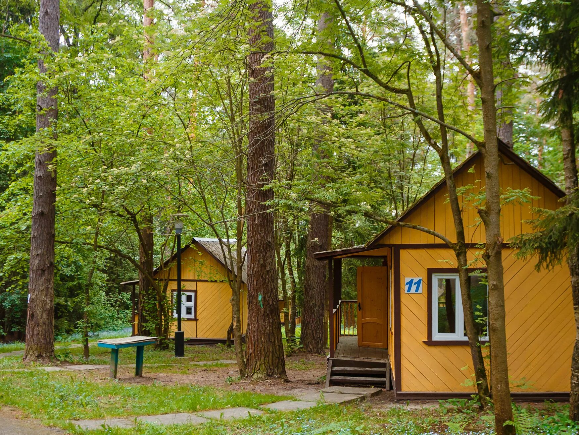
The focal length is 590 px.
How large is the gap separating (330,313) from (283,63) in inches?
228

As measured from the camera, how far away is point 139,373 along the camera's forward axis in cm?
1240

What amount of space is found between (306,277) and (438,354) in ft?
26.3

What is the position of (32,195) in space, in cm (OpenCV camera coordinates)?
(-661, -55, 1557)

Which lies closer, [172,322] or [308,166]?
[308,166]

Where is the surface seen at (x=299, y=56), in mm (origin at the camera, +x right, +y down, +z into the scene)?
(217, -3184, 11818)

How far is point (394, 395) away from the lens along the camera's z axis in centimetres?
1069

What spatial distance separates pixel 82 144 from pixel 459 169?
9.19m

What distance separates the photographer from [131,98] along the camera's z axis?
14402 mm

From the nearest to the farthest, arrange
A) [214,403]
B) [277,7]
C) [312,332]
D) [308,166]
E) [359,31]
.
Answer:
[277,7]
[214,403]
[359,31]
[308,166]
[312,332]

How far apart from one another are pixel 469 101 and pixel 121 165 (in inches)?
462

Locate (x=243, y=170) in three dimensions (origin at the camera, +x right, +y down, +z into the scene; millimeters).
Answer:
(-1010, -1027, 13216)

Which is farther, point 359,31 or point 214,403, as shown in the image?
point 359,31

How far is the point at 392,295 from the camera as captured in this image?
10923 mm

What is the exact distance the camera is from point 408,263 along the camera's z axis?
34.8 ft

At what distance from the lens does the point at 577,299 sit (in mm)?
7285

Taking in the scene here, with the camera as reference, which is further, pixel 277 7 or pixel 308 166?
pixel 308 166

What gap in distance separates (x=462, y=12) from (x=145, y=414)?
16.2 metres

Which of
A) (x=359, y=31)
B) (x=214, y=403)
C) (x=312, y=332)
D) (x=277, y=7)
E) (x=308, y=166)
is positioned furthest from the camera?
(x=312, y=332)

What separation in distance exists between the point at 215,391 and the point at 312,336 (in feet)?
26.7

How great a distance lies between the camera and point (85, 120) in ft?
51.3

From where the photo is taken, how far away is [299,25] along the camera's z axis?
8107 mm

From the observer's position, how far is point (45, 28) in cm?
1524
